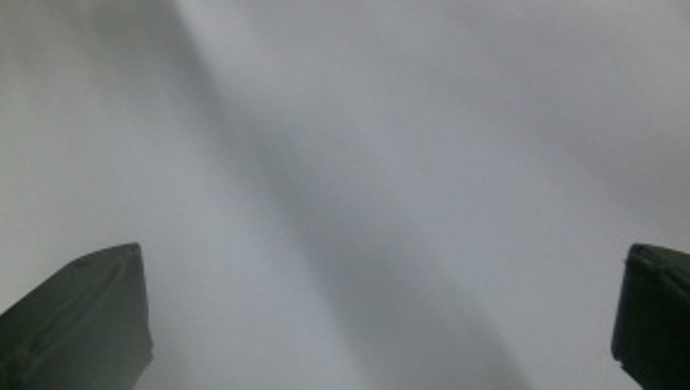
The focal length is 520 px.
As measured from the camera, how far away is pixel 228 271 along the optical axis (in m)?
0.17

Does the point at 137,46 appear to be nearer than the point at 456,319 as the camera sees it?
No

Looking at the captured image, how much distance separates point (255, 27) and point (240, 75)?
0.084 ft

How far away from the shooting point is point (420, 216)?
168 mm

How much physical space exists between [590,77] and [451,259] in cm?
8.6

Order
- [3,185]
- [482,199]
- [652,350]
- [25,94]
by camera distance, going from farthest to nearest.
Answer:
1. [25,94]
2. [3,185]
3. [482,199]
4. [652,350]

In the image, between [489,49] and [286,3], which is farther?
[286,3]

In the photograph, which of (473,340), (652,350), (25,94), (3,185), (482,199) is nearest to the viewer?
(652,350)

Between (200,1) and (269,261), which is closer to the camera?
(269,261)

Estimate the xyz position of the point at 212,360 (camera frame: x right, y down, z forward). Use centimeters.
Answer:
(-4.0, 5.0, 15.2)

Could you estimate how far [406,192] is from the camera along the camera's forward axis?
0.567 feet

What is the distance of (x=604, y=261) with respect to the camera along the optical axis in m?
0.15

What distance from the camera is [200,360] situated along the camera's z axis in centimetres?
15.3

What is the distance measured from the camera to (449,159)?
17.7 cm

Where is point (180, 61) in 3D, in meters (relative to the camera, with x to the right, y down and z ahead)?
(-0.067, -0.055, 0.216)

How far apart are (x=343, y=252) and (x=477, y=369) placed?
0.175 ft

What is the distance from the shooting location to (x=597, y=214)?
6.35 inches

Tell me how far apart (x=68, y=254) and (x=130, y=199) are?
0.092 ft

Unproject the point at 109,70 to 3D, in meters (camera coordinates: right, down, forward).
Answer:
(-0.099, -0.052, 0.219)

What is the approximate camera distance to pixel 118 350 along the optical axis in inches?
3.08

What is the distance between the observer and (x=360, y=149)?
184mm

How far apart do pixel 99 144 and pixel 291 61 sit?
3.19 inches

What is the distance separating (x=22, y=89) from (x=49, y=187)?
0.06m
